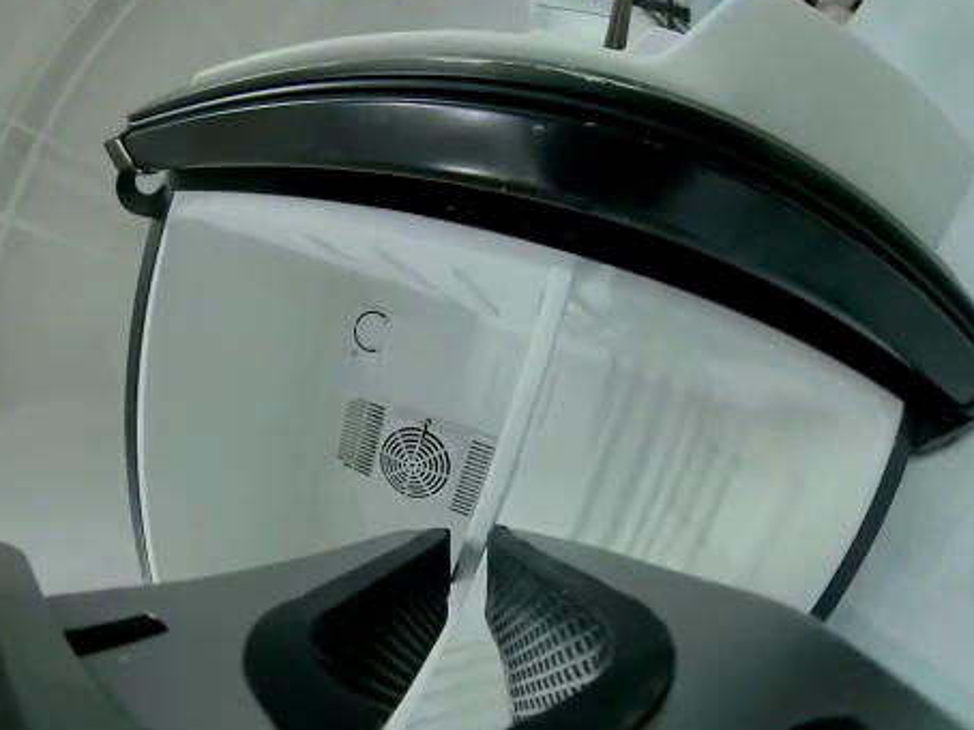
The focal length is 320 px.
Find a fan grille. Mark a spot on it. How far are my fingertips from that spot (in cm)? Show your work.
Where the fingertips would meet: at (444, 519), depth ≈ 10.7 cm
Fan grille: at (415, 464), depth ≈ 34.5 cm
Ahead = object depth - fingertip depth = 34.5 - 10.7 = 23.8 cm
Right of the fingertips ≈ -4.7 cm
Down from the fingertips ≈ 5.4 cm
Distance = √(ahead² + right² + down²) = √(23.8² + (-4.7)² + 5.4²) = 24.9 cm
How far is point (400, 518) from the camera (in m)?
0.356
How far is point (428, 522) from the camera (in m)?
0.349
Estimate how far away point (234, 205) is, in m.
0.138
